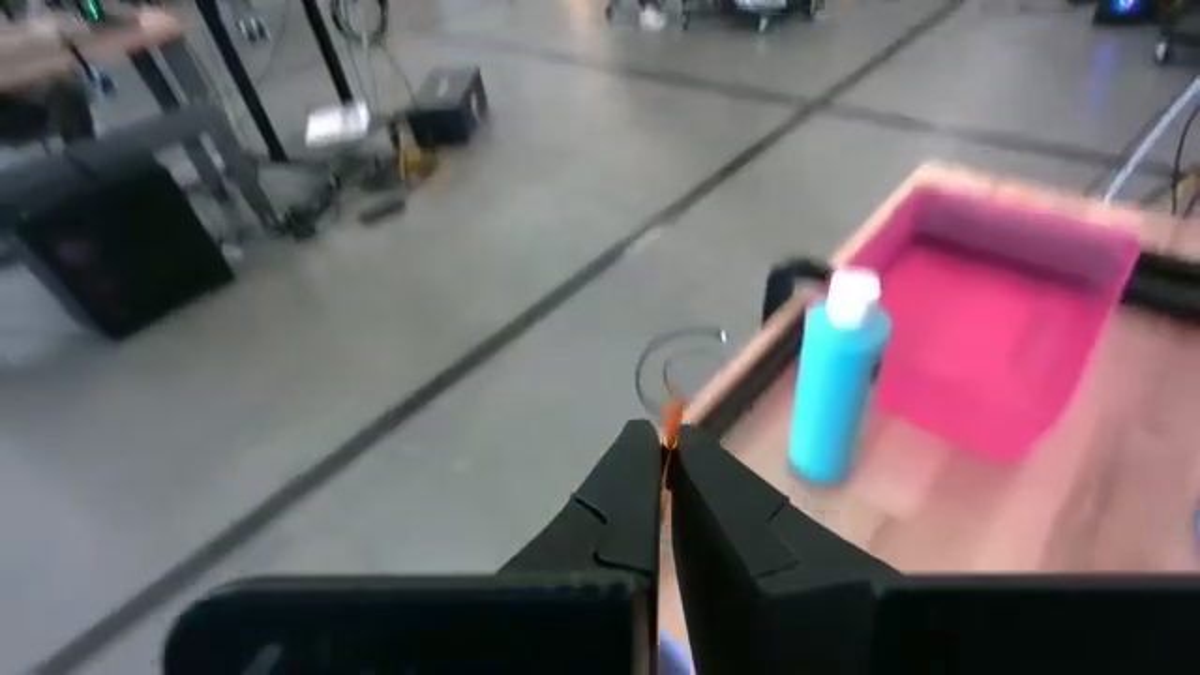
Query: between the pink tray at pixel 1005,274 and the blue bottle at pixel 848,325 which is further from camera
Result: Of the pink tray at pixel 1005,274 and the blue bottle at pixel 848,325, the camera is farther from the pink tray.
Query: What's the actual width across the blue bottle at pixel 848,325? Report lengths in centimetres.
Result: From the image, the width of the blue bottle at pixel 848,325 is estimated at 4.4 centimetres.
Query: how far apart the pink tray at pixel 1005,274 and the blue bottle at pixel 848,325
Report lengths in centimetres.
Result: The blue bottle at pixel 848,325 lies at a distance from the pink tray at pixel 1005,274 of about 33.6 centimetres.
